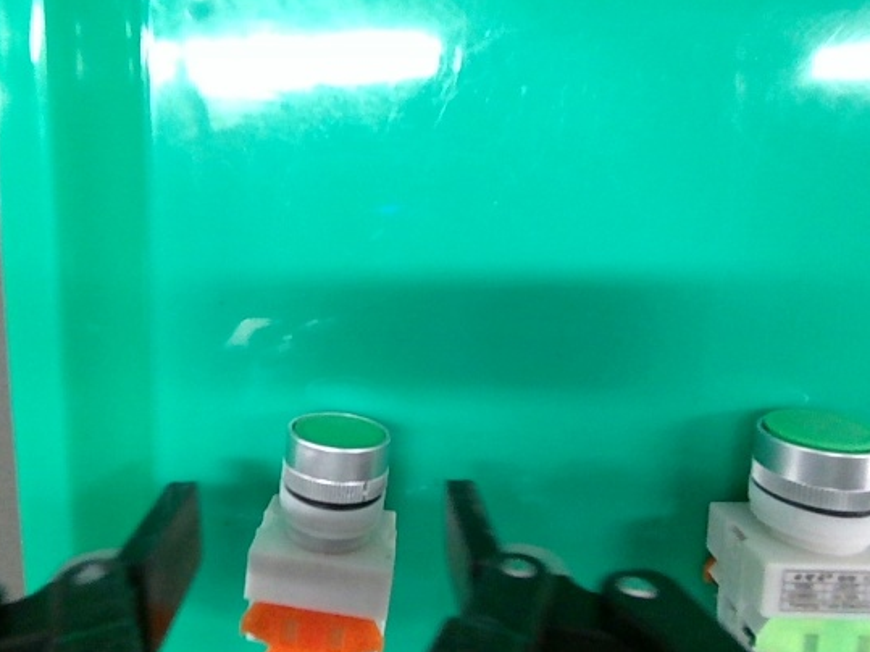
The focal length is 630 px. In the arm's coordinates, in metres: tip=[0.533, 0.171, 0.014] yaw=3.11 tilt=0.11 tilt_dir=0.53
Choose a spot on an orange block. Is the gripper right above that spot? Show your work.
Orange block: at (325, 530)
Going straight down, the gripper lands at: (322, 537)
Error right in the picture ≈ 0.002 m
Error up in the picture ≈ 0.005 m
Picture right, in the arm's axes = (cos(yaw), sin(yaw)) = (cos(3.11), sin(3.11)) = (-1.000, 0.032)
Picture up, in the arm's axes = (-sin(yaw), cos(yaw)) = (-0.032, -1.000)
Move = error right × picture right + error up × picture up = 0.002 × (-1.000, 0.032) + 0.005 × (-0.032, -1.000) = (-0.002, -0.005) m
Goal = tip + move = (0.533, 0.171) + (-0.002, -0.005) = (0.531, 0.166) m
Length of the move = √((-0.002)² + (-0.005)²) = 0.005 m
Lined up (within 0.02 m)? 0.005 < 0.02, so yes
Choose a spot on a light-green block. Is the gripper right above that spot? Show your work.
Light-green block: at (814, 649)
Going straight down, the gripper lands at: (322, 537)
Error right in the picture ≈ 0.120 m
Error up in the picture ≈ -0.021 m
Picture right, in the arm's axes = (cos(yaw), sin(yaw)) = (cos(3.11), sin(3.11)) = (-1.000, 0.032)
Picture up, in the arm's axes = (-sin(yaw), cos(yaw)) = (-0.032, -1.000)
Move = error right × picture right + error up × picture up = 0.120 × (-1.000, 0.032) + (-0.021) × (-0.032, -1.000) = (-0.119, 0.025) m
Goal = tip + move = (0.533, 0.171) + (-0.119, 0.025) = (0.414, 0.196) m
Length of the move = √((-0.119)² + 0.025²) = 0.122 m
Lined up (within 0.02 m)? 0.122 ≥ 0.02, so no
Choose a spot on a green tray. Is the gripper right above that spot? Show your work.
Green tray: at (83, 229)
Going straight down, the gripper lands at: (322, 537)
Error right in the picture ≈ -0.060 m
Error up in the picture ≈ 0.081 m
Picture right, in the arm's axes = (cos(yaw), sin(yaw)) = (cos(3.11), sin(3.11)) = (-1.000, 0.032)
Picture up, in the arm's axes = (-sin(yaw), cos(yaw)) = (-0.032, -1.000)
Move = error right × picture right + error up × picture up = -0.060 × (-1.000, 0.032) + 0.081 × (-0.032, -1.000) = (0.057, -0.083) m
Goal = tip + move = (0.533, 0.171) + (0.057, -0.083) = (0.590, 0.088) m
Length of the move = √(0.057² + (-0.083)²) = 0.101 m
Lined up (within 0.02 m)? 0.101 ≥ 0.02, so no
